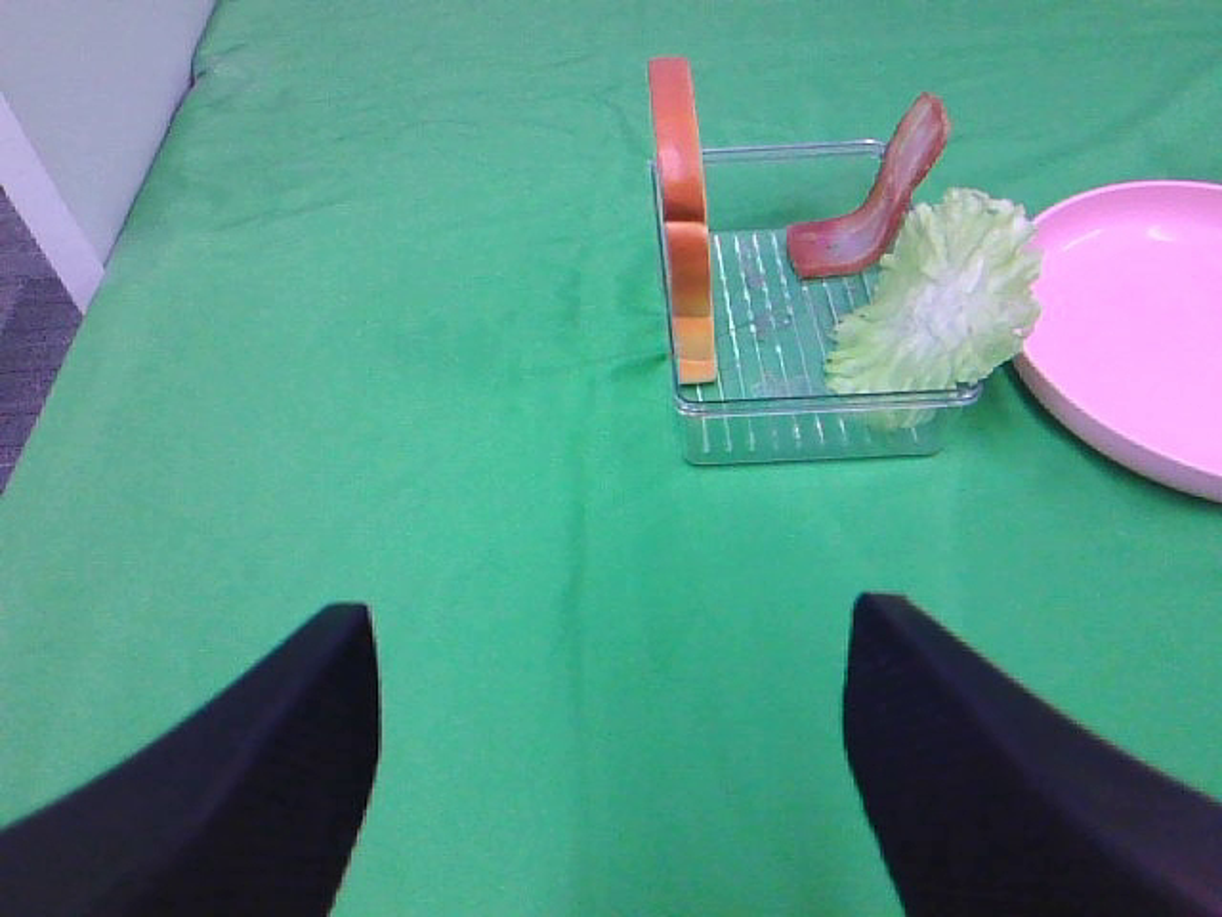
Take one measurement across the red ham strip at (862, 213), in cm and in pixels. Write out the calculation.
Real size: about 10.7 cm
Endpoints: (801, 276), (950, 125)
Apparent size = sqrt((950 - 801)^2 + (276 - 125)^2) = 212 px
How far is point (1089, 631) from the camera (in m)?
0.386
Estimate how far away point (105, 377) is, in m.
0.498
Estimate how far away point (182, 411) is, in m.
0.480
